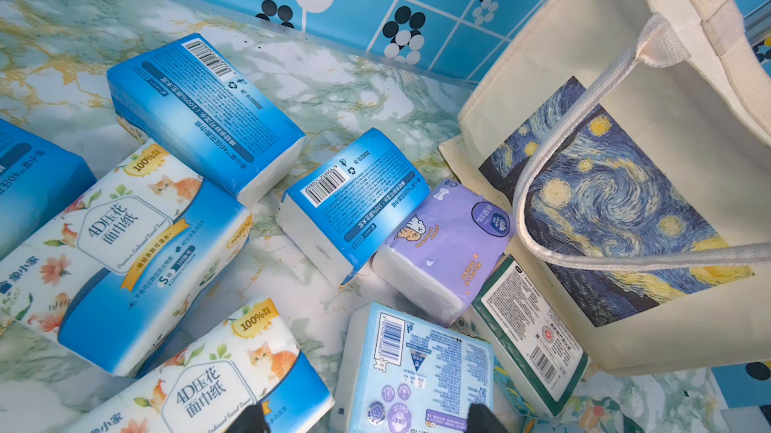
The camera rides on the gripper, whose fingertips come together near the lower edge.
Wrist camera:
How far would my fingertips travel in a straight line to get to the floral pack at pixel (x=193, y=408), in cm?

14

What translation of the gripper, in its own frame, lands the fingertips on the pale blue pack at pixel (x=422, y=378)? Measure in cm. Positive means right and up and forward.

[5, -13, 13]

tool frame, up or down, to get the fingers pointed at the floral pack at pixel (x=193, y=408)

down

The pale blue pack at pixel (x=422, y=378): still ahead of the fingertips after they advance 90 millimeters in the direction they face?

Yes.

